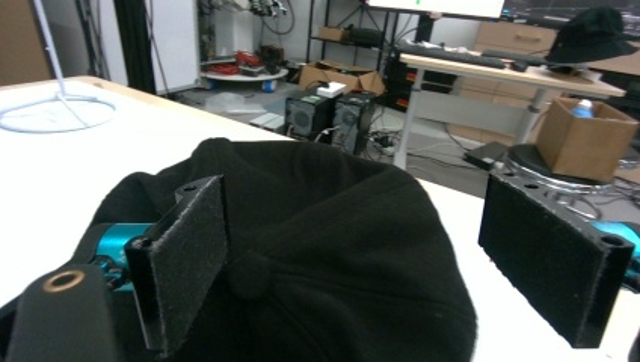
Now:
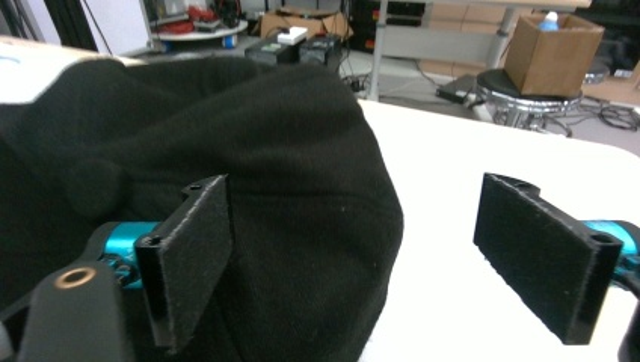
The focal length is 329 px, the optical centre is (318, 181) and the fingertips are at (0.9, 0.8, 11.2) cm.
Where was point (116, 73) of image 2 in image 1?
[229, 152]
